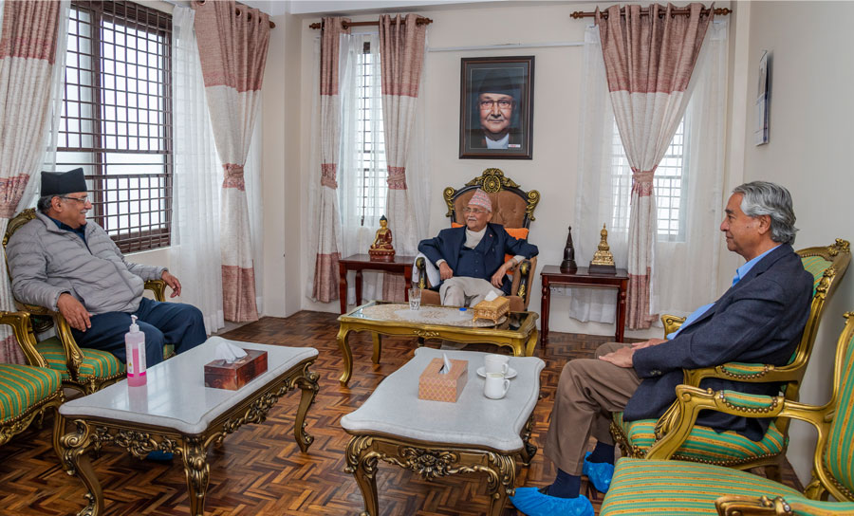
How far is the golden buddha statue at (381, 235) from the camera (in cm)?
554.3
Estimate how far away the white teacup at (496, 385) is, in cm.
248.0
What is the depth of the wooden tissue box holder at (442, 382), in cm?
243.6
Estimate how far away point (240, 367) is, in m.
2.561
